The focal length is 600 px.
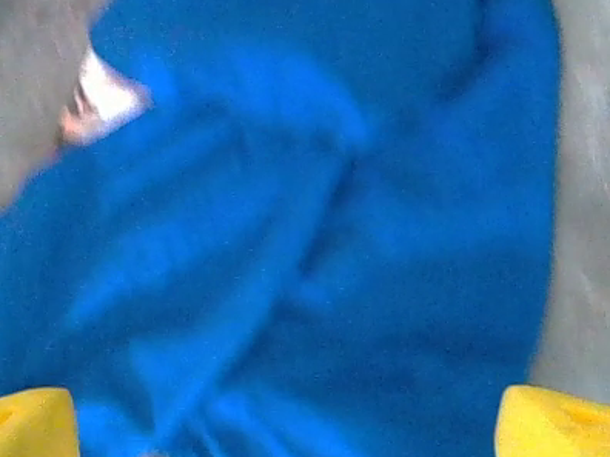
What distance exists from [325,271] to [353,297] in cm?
1.7

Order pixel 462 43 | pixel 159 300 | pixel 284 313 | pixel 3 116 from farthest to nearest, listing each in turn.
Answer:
pixel 3 116
pixel 159 300
pixel 284 313
pixel 462 43

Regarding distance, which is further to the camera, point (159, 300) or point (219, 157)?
point (159, 300)

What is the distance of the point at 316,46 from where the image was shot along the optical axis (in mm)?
215

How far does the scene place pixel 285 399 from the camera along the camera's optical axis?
296 millimetres

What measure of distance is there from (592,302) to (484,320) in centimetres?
4.0

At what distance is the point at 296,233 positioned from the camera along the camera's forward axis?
0.28 m

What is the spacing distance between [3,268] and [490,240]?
0.30 metres

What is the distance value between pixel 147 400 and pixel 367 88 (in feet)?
0.73

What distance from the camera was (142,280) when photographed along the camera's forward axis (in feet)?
1.07

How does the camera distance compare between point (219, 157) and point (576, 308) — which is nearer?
point (576, 308)

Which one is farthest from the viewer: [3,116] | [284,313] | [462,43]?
[3,116]

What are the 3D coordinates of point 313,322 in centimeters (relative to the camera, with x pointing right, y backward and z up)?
(0.4, -28.1, -4.3)

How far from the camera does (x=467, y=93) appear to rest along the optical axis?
23.1cm

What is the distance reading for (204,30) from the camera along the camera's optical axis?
0.23m

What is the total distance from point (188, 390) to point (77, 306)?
3.39 inches

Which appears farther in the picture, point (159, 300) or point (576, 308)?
point (159, 300)

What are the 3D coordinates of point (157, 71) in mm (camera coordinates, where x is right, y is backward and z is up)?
(-61, -243, 65)

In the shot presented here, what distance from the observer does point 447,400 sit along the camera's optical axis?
0.25 metres

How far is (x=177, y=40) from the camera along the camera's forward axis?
0.23 metres

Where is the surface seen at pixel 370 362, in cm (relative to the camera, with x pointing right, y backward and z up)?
(2.9, -27.0, -5.9)

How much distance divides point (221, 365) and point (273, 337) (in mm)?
38

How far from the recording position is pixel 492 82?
227 millimetres
